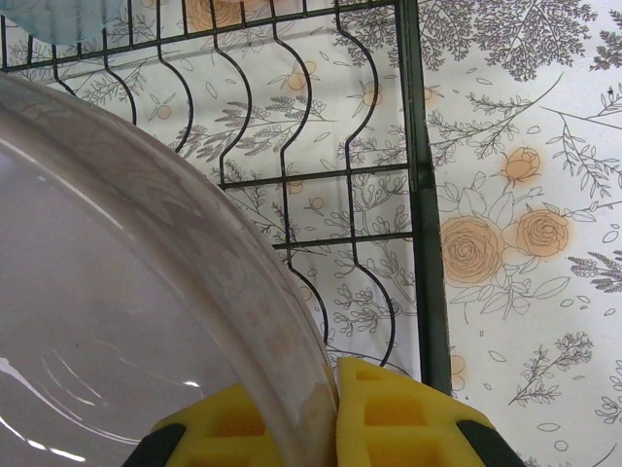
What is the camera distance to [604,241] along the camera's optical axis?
0.203m

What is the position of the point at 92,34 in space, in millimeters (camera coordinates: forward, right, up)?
(231, -136, 122)

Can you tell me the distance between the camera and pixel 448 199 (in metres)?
0.216

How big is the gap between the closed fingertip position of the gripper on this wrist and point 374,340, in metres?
0.135

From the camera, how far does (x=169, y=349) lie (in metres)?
0.116

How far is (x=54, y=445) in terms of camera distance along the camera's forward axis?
13.1 cm

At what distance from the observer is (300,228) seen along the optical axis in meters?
0.230

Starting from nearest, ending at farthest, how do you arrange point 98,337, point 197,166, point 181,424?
1. point 181,424
2. point 98,337
3. point 197,166

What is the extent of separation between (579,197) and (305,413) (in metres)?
0.211

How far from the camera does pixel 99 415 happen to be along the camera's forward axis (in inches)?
5.08

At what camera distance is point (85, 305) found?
115 millimetres

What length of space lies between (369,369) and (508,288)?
0.525 ft

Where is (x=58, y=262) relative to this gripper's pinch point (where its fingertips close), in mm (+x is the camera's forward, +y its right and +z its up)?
(16, -75, 27)

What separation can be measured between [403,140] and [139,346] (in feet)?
0.570

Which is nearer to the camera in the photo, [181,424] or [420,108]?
[181,424]

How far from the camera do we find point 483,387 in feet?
0.691

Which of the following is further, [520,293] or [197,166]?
[197,166]

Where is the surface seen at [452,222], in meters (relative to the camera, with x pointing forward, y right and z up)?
(0.216, 0.079, 0.006)

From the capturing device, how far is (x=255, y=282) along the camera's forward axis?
0.209 ft

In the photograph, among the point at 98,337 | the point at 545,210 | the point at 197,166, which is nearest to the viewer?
the point at 98,337

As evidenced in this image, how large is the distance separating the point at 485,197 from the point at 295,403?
0.188m

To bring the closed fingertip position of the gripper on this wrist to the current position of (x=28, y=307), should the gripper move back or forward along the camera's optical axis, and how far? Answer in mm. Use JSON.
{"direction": "forward", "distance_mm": 23}

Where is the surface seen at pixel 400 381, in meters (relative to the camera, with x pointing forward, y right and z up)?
(0.076, 0.018, -0.030)

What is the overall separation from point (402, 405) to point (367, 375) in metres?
0.011

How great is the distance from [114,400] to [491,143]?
0.217 m

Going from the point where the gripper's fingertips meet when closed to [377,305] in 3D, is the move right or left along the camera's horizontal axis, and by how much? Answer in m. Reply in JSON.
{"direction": "right", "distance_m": 0.036}

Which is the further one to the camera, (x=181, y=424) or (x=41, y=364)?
(x=41, y=364)
